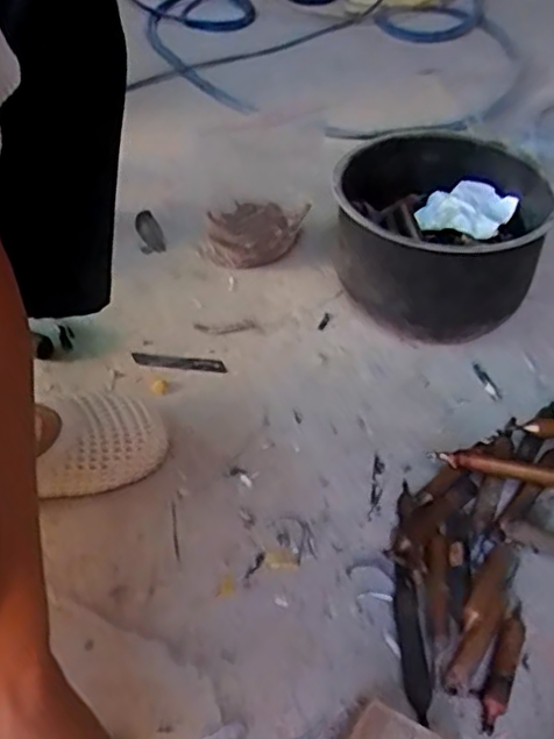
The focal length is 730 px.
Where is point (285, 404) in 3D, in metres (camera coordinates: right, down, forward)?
(0.009, 0.036, 0.736)

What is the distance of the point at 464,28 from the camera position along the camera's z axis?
4.125ft

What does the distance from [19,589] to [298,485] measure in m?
0.340

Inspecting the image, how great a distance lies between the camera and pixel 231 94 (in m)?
1.136

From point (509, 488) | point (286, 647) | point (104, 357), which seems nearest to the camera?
point (286, 647)

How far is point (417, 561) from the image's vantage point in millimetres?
600

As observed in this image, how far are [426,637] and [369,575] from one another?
0.069 metres

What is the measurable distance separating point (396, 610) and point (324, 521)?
0.101 meters

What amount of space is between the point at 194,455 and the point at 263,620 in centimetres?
17.5

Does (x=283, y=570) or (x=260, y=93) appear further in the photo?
(x=260, y=93)

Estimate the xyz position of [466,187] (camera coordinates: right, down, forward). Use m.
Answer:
(0.215, -0.206, 0.834)

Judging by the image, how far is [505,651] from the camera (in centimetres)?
55.1

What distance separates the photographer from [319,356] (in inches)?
30.91

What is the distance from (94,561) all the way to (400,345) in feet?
1.271

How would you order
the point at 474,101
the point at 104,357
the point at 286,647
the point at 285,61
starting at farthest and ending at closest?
the point at 285,61 > the point at 474,101 > the point at 104,357 > the point at 286,647

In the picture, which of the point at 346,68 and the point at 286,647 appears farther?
the point at 346,68

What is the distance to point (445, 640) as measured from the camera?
1.844ft

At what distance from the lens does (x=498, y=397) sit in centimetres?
72.8

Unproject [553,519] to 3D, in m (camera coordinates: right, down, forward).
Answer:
(0.248, 0.135, 0.648)

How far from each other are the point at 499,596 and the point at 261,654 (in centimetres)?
20.0

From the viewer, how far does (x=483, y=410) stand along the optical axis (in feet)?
2.377

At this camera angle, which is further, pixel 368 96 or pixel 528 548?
pixel 368 96

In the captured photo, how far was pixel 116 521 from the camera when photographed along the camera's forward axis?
63.0cm
